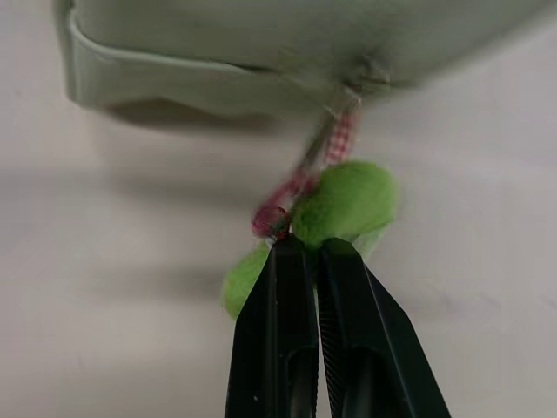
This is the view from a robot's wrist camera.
Input: what is distance of the keychain near (349, 202) to the camera
Use cm. Roughly is fine. Say it as you would aloud.
Output: nine centimetres
Input: Give me the range from the camera to the spot at (334, 252). Use cm. Roughly is fine. Say it as you would aloud.
Output: eight centimetres
Input: From where this photo was taken, how far away is the spot at (333, 215)? Use cm. Roughly is fine. Say it as you would aloud.
Output: nine centimetres
Input: Find the real distance, not the image one, between the keychain near (349, 202) and the spot at (258, 278). Use cm. Roughly is fine. Say it as you would aloud.
Output: three centimetres
Input: How far does the camera sit from the spot at (171, 190)? Use cm. Roughly is fine. Say it as you would aloud.
Output: fourteen centimetres
Input: Is it the spot at (258, 278) or the spot at (98, 119) that's farther from the camera?
Output: the spot at (98, 119)
Input: Identify whichever of the spot at (341, 179) and the spot at (290, 294) lies farther from the camera.
Output: the spot at (341, 179)
